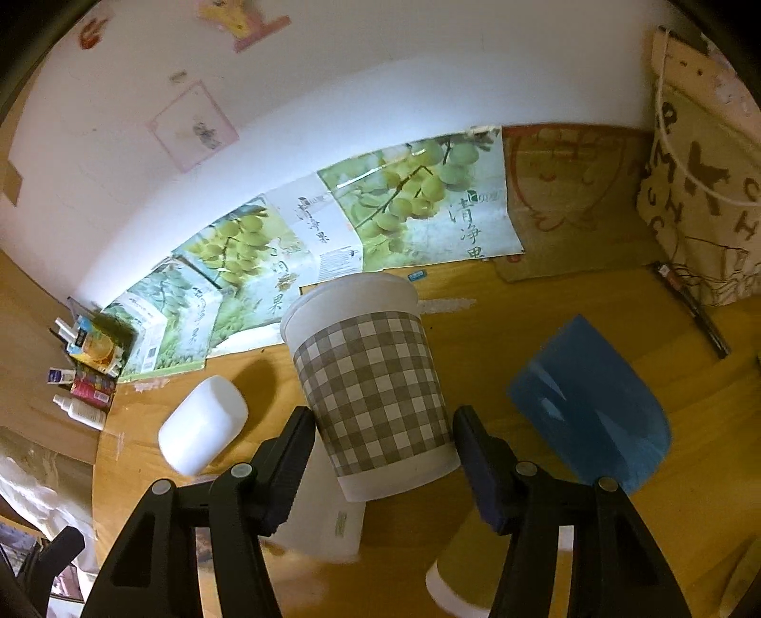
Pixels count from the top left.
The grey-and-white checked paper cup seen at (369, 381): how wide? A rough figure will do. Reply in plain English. Best guess: 5 centimetres.
